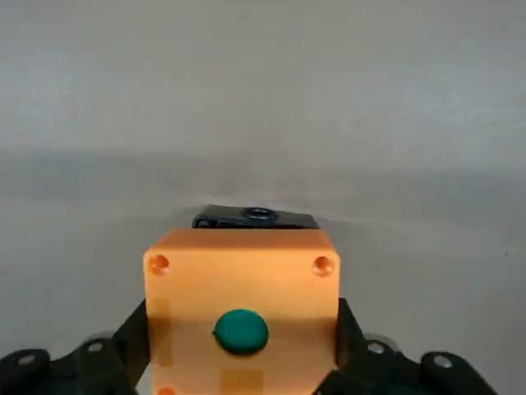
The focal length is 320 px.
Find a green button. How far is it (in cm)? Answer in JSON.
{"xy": [240, 332], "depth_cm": 12.4}
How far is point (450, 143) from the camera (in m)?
0.191
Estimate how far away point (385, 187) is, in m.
0.195
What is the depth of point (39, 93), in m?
0.185
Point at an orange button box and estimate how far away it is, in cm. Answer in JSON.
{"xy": [240, 276], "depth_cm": 12.2}
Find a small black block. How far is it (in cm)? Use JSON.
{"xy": [256, 217], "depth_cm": 18.4}
